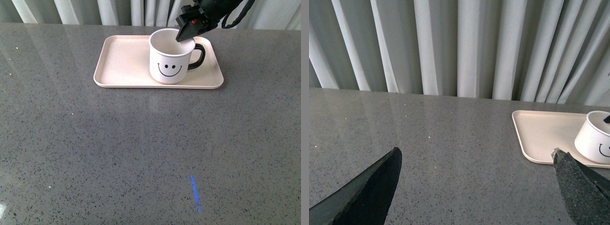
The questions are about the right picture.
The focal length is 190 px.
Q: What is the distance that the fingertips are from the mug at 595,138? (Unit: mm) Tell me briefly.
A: Something like 408 mm.
